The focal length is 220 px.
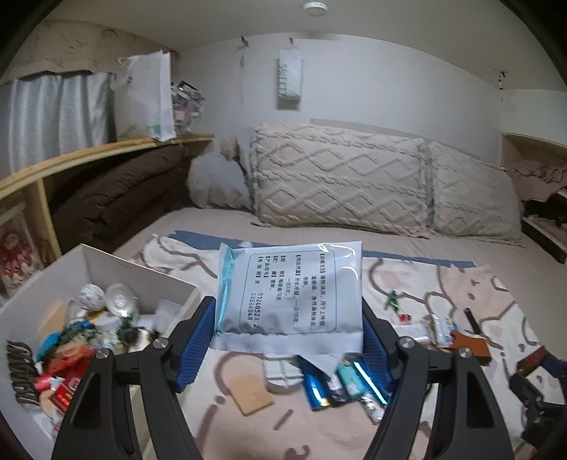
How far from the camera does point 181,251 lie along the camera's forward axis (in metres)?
0.494

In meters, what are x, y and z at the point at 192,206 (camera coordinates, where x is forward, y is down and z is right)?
(0.868, -0.156, -0.377)

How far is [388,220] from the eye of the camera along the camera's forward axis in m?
0.713

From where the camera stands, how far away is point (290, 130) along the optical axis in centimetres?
70.8

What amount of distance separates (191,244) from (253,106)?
0.918 meters

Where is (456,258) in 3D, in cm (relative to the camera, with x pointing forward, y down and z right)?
(54.9, 4.9, 58.5)

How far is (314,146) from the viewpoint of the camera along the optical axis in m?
0.697

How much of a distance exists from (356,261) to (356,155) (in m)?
0.695

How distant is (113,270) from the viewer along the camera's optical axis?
10.64 inches

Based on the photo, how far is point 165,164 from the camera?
0.659m

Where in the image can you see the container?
(106, 268)

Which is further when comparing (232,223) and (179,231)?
(232,223)

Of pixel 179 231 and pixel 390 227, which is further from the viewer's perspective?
pixel 390 227

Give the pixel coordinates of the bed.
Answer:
(430, 441)

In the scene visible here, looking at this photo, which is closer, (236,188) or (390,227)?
(390,227)

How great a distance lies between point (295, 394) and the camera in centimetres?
23.3

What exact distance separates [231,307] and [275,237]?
22.57 inches

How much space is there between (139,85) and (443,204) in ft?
4.116

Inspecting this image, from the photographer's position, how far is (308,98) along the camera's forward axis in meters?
0.975
